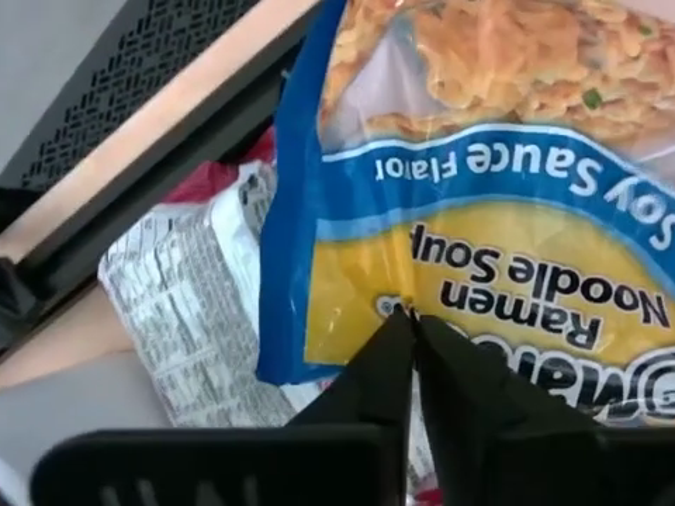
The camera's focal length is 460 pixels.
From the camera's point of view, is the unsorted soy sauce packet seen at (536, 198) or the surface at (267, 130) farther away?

The surface at (267, 130)

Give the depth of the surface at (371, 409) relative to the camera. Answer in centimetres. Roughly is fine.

6 cm

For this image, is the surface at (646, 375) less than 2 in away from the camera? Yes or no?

No

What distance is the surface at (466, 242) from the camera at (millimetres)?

102 mm

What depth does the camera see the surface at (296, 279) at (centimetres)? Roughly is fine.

11 cm

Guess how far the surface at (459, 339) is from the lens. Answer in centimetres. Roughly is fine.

9 cm

